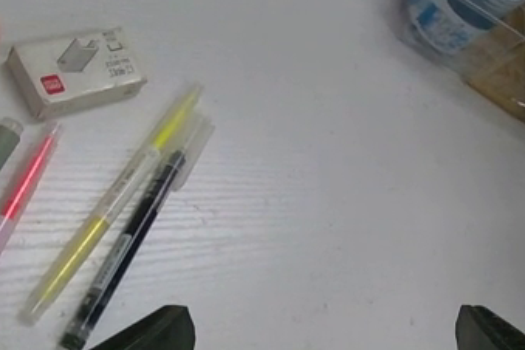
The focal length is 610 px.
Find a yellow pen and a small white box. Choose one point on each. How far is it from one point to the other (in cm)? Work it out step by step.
Yellow pen: pixel (144, 161), depth ≈ 30.2 cm
Small white box: pixel (68, 73), depth ≈ 27.9 cm
Offset in the image plane ≈ 4.7 cm
Depth offset = 30.2 − 27.9 = 2.3 cm
Total distance = √(offset in the image plane² + depth offset²) = √(4.7² + 2.3²) = 5.2 cm
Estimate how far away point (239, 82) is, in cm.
35.7
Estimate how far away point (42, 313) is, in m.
0.259
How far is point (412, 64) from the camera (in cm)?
46.3
